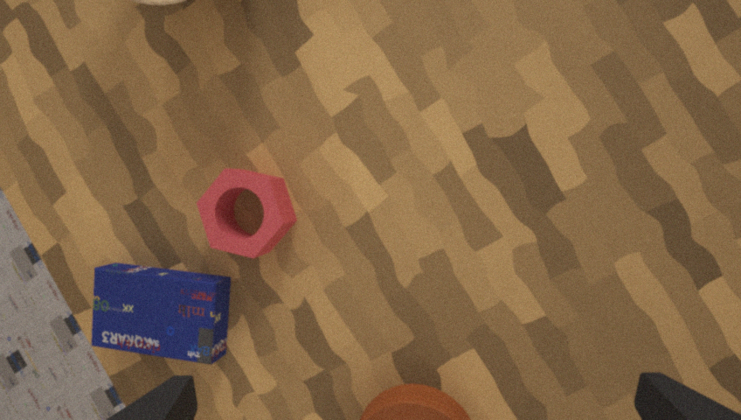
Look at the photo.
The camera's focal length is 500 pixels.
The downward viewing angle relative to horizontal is 79 degrees.
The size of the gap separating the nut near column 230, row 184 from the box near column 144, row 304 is 17mm.
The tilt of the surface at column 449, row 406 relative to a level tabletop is 90 degrees.
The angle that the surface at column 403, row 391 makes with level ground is 90 degrees.
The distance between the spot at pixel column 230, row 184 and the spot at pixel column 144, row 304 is 77mm.
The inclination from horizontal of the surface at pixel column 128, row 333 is 0 degrees.
